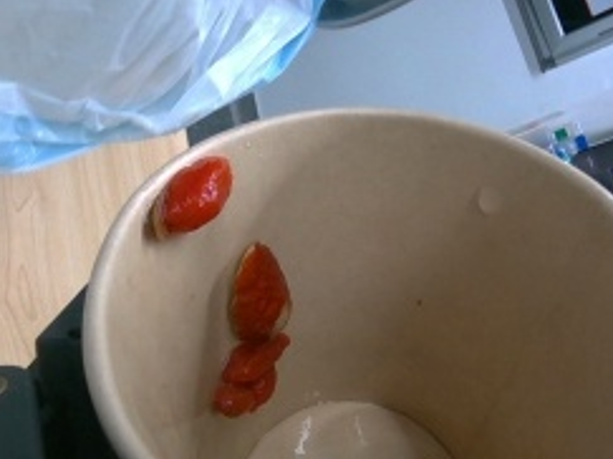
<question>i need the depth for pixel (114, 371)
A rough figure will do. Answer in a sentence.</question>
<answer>It's 7 cm away.</answer>
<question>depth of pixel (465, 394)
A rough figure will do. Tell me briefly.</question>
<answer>12 cm from the camera.</answer>
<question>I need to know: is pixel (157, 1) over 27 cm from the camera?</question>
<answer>no</answer>
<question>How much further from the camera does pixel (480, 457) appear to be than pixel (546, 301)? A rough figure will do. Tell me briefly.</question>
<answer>Roughly 3 cm farther from the camera.</answer>
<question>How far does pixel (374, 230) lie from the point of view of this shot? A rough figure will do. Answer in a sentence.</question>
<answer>That's 11 cm.</answer>
